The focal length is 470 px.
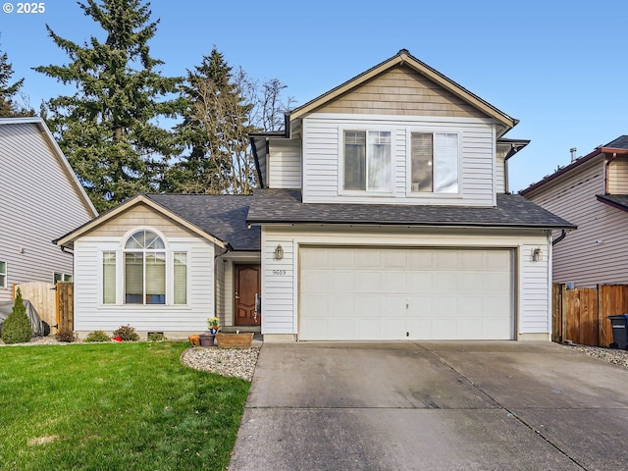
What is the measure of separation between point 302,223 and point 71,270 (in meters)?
14.9

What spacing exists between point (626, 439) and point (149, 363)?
7023 millimetres

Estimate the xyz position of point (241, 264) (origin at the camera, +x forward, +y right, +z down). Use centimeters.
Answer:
(1472, -227, 91)

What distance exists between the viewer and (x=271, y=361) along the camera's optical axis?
8398 mm

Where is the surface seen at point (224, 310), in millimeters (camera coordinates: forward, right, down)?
(13984, -2683, 2243)

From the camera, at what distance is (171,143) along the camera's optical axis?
2838 centimetres

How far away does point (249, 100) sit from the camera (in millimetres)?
30453

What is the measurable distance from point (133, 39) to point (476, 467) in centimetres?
2989

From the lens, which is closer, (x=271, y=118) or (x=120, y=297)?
(x=120, y=297)

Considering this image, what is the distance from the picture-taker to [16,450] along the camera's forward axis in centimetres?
450

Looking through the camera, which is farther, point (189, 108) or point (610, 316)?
point (189, 108)

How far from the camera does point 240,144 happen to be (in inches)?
1128

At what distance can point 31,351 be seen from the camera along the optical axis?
32.0 ft

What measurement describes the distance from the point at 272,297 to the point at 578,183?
12.5 meters

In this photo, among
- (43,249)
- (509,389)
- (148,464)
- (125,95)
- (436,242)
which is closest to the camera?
(148,464)

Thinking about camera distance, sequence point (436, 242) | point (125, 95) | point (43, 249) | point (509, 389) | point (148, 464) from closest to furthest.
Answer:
point (148, 464), point (509, 389), point (436, 242), point (43, 249), point (125, 95)

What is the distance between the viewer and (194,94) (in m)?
31.2

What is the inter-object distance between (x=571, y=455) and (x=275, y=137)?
30.7ft

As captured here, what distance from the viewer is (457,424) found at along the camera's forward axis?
18.2 feet

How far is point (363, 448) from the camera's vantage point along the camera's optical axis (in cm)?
481

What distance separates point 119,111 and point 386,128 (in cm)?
2137

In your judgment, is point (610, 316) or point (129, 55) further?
point (129, 55)

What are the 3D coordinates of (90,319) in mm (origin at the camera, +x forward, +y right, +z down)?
(12281, -5859, 2202)
